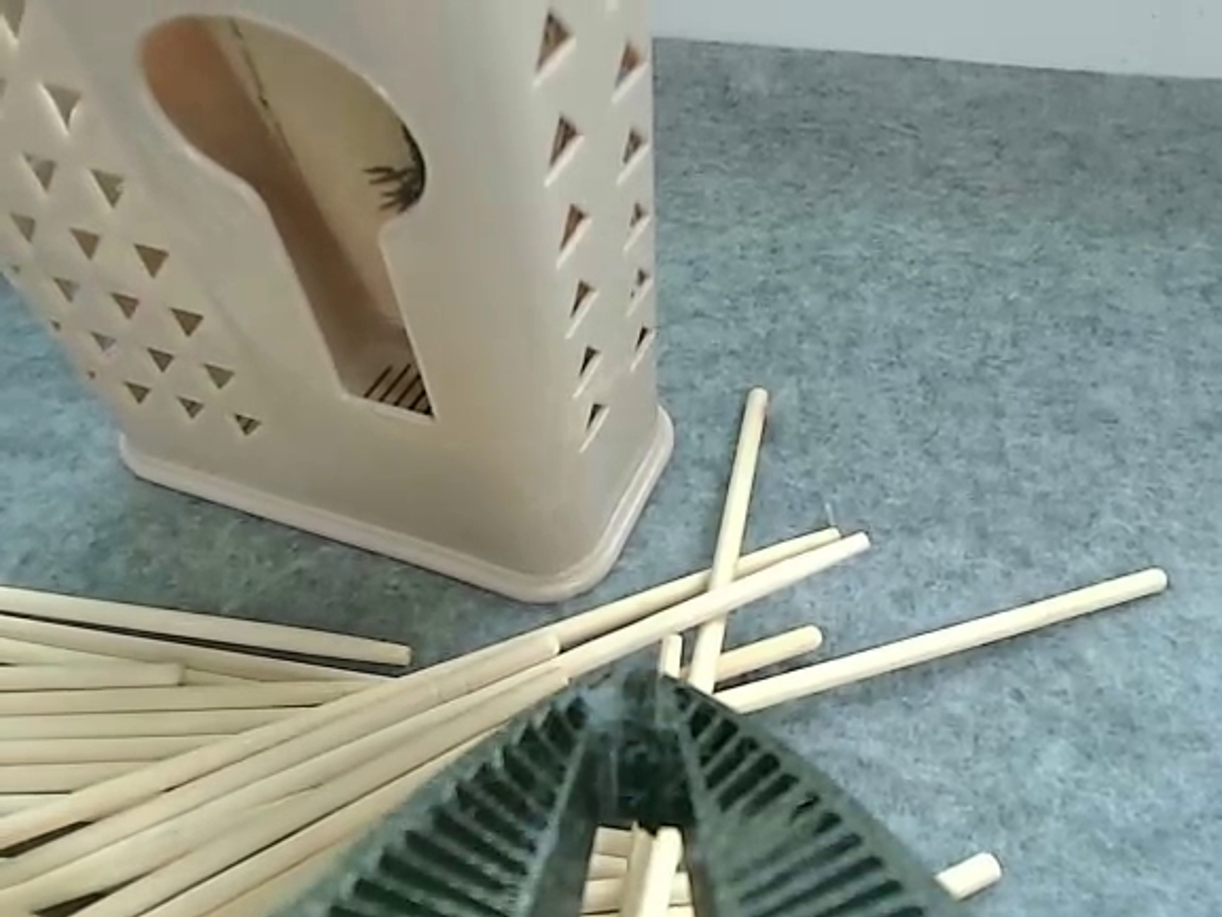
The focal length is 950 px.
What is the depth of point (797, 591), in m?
0.231
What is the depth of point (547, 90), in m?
0.146
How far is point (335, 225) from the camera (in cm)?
17.0
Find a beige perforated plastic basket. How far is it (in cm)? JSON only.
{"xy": [335, 238], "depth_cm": 17.2}
